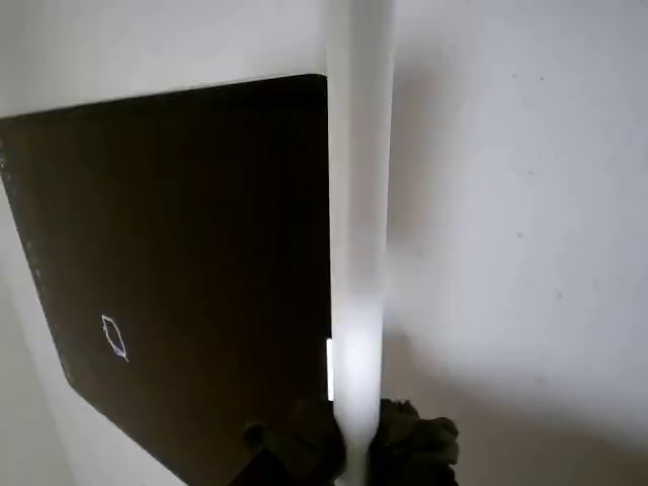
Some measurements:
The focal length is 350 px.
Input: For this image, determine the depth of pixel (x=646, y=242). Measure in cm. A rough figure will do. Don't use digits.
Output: ten centimetres
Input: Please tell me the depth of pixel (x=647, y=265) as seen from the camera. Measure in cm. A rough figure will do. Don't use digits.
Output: ten centimetres
